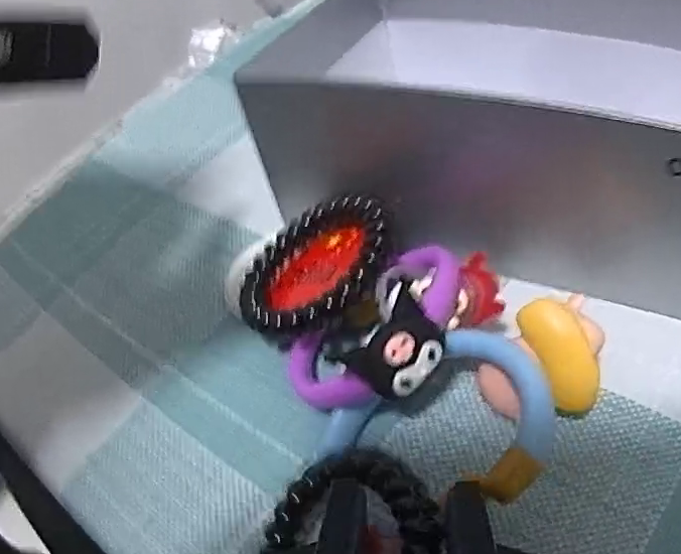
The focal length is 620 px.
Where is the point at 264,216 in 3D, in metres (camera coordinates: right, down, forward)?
(-0.029, -0.023, 0.232)

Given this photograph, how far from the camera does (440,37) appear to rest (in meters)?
0.25

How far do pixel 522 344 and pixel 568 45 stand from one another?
0.454ft

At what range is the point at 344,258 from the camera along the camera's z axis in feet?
0.59

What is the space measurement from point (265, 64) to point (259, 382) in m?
0.10

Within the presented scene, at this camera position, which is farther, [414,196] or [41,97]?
[41,97]

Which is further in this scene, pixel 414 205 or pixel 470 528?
pixel 414 205

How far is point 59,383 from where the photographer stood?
19.7cm

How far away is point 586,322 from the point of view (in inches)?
5.62

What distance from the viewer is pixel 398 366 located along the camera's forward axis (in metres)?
0.14

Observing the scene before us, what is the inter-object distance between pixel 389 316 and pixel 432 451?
38mm

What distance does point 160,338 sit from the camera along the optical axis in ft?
0.66

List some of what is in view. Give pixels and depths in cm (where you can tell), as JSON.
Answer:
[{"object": "dark bead bracelet", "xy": [316, 264]}, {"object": "blue ring", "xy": [523, 385]}, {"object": "open silver box", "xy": [553, 183], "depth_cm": 15.3}, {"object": "black cartoon charm", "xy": [407, 355], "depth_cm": 13.6}]

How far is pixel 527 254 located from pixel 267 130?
0.09 meters

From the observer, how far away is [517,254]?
7.06 inches

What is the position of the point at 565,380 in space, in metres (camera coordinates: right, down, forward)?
(0.053, 0.024, 0.139)

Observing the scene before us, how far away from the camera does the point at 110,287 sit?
0.737 ft

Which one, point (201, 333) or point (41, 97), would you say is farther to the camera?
point (41, 97)
